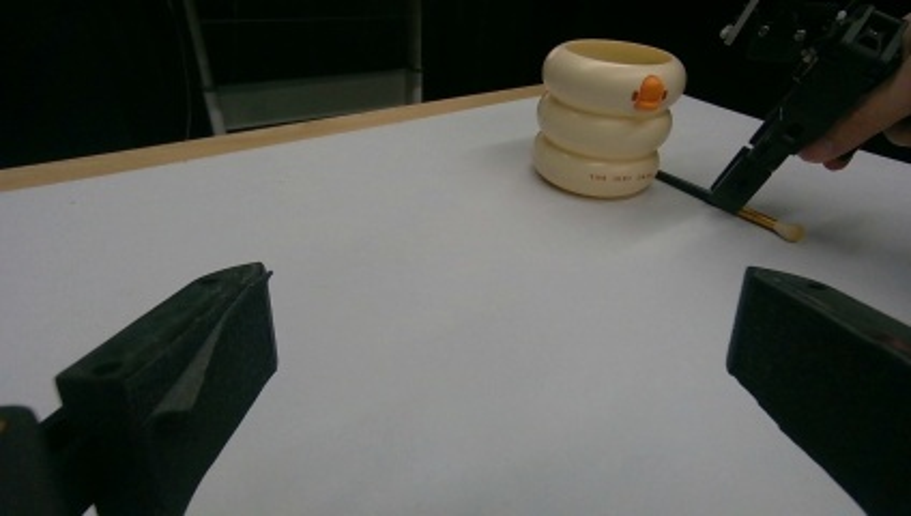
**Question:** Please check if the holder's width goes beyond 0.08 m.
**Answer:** Yes.

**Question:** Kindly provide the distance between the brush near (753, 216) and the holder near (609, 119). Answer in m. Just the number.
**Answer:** 0.134

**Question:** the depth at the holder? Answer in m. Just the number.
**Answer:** 0.326

